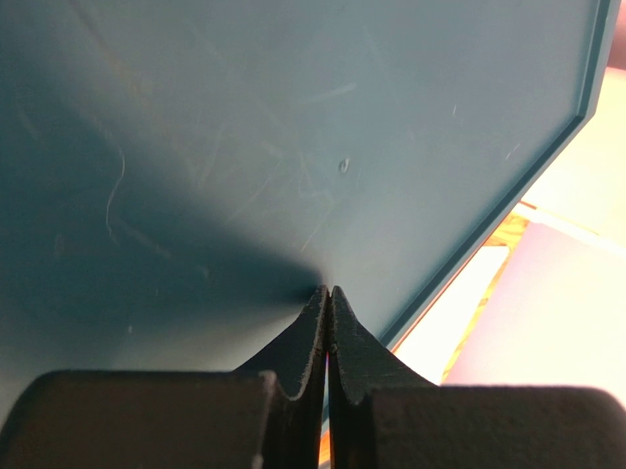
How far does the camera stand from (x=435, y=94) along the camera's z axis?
141mm

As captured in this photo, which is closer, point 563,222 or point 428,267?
point 428,267

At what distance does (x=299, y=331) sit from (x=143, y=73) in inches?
2.55

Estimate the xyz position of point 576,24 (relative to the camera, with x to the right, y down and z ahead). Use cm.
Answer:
(12.0, -9.5, 19.0)

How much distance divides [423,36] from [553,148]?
0.501 ft

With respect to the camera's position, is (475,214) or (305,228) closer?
(305,228)

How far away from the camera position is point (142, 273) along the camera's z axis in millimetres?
95

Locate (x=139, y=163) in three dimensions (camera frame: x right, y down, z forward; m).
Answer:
(-0.033, -0.014, 0.083)

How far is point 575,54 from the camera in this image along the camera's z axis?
204 millimetres

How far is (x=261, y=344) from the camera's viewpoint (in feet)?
0.455

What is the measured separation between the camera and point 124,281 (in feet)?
0.305

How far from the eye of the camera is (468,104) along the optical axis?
157 millimetres

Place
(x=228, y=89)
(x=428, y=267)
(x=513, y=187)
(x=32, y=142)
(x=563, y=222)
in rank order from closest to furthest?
(x=32, y=142), (x=228, y=89), (x=428, y=267), (x=513, y=187), (x=563, y=222)

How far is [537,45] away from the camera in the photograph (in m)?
0.174

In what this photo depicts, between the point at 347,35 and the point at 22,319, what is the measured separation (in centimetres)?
9.3

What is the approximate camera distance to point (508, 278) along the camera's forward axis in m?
0.827

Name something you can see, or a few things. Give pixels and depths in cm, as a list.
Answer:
- teal box (195,146): 9.0 cm

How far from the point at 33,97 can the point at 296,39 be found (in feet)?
0.176
